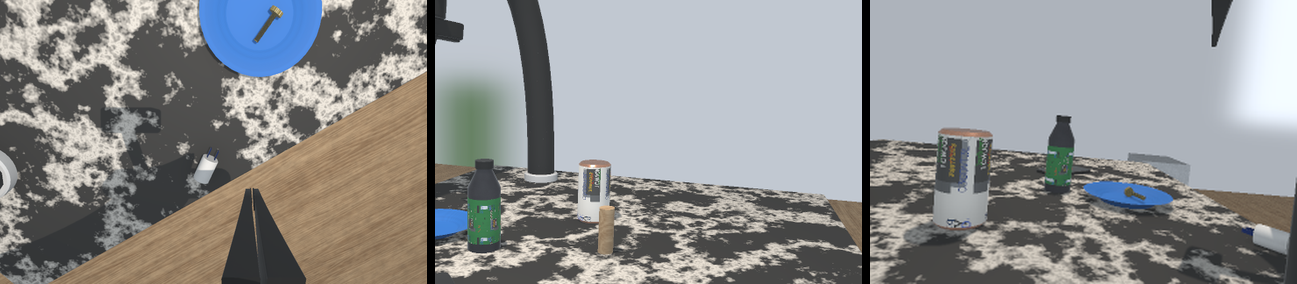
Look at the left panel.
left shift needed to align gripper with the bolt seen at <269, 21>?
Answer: no
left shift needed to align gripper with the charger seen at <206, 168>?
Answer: yes
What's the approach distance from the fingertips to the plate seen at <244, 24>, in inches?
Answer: Around 11 in forward.
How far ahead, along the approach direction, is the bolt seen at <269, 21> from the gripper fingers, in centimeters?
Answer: I'd say 28 cm.
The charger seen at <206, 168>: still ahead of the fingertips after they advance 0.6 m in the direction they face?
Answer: no
